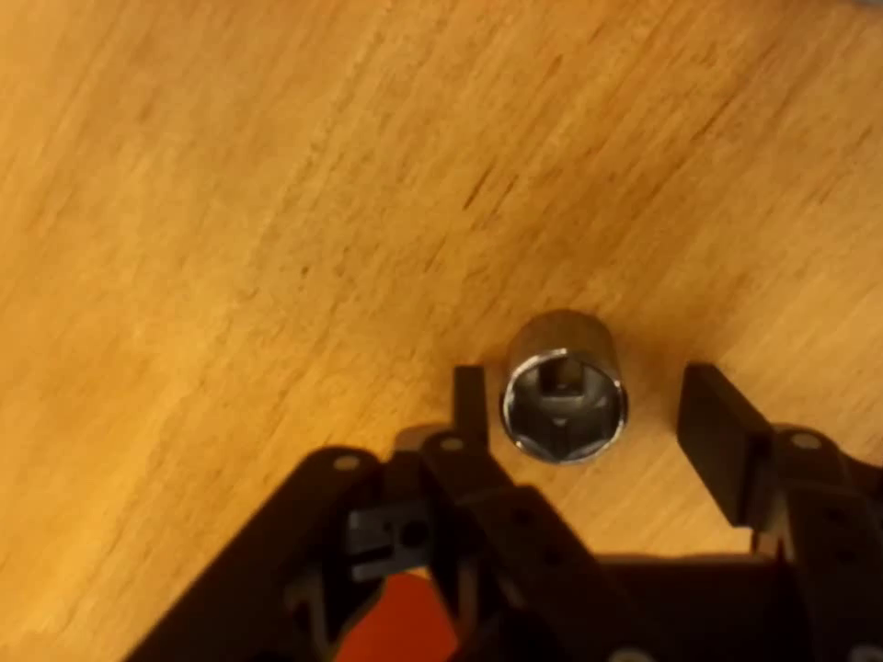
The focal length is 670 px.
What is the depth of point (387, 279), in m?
0.165
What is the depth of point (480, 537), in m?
0.093
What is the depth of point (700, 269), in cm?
15.6
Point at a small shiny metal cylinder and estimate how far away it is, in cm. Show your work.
Pixel: (565, 398)
Opposite edges: (541, 315), (578, 461)
Size in pixels = √((578 − 541)² + (461 − 315)²) = 151 px
True size ≈ 3.5 cm
Depth = focal length × true size ÷ size in pixels = 670 × 3.5 ÷ 151 = 15.5 cm
